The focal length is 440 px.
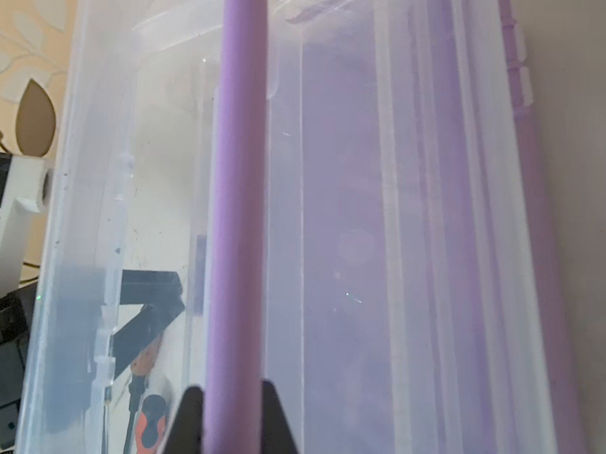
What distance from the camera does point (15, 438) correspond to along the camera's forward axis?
21.5cm

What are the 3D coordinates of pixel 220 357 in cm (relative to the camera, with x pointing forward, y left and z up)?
(7.5, 1.4, -2.0)

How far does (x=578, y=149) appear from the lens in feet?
0.695

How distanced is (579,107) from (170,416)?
9.46 inches

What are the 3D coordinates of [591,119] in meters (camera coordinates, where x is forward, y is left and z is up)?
(0.210, -0.122, 0.046)

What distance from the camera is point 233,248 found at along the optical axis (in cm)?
7.6

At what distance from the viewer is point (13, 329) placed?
0.220 m

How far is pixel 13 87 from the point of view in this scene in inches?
21.80

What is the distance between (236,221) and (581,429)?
0.195 m

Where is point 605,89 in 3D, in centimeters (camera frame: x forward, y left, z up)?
(20.7, -12.7, 5.7)

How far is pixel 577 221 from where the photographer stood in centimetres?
21.2

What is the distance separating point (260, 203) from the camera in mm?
81

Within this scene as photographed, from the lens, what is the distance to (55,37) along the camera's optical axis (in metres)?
0.573

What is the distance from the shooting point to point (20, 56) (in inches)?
21.58
